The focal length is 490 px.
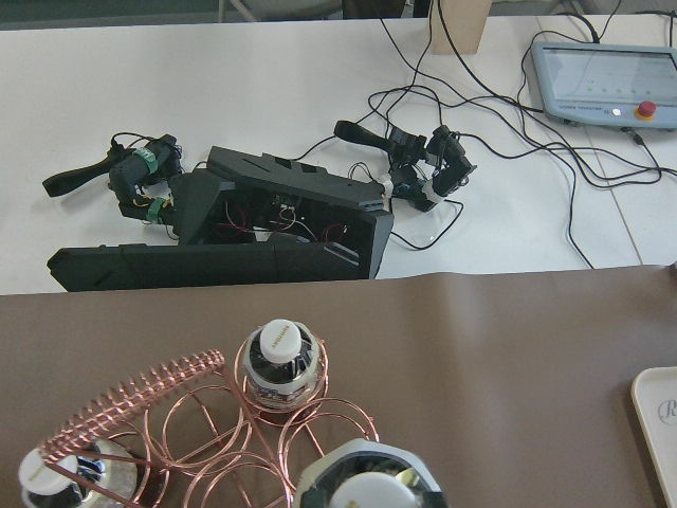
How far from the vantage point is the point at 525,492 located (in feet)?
1.697

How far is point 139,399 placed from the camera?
9.90 inches

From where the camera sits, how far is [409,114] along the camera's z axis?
3.087 ft

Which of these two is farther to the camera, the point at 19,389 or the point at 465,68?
the point at 465,68

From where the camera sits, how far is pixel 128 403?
251mm

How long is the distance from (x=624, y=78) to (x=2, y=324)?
112.4 cm

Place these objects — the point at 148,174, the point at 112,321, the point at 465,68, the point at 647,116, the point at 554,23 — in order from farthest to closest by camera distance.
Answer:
the point at 554,23 > the point at 465,68 > the point at 647,116 > the point at 148,174 > the point at 112,321

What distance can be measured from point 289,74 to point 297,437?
72.5cm

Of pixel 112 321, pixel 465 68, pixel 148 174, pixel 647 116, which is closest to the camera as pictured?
pixel 112 321

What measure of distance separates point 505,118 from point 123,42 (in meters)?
0.794

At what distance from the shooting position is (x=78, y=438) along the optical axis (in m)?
0.250

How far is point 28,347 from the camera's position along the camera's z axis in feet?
1.916

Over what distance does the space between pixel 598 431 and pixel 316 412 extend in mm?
316

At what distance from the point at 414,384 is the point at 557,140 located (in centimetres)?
59.6

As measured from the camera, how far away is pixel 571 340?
60.4cm

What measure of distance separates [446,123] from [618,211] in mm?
337

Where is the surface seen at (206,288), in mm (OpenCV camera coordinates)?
(-169, 40, 628)

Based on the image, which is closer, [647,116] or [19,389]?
[19,389]

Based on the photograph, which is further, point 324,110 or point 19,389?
point 324,110

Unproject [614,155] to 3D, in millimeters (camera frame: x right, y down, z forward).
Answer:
(504, -187, 901)

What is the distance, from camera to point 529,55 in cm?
102.9

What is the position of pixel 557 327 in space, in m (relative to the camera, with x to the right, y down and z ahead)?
(0.272, 0.088, 0.612)

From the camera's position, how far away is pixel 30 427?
0.540m
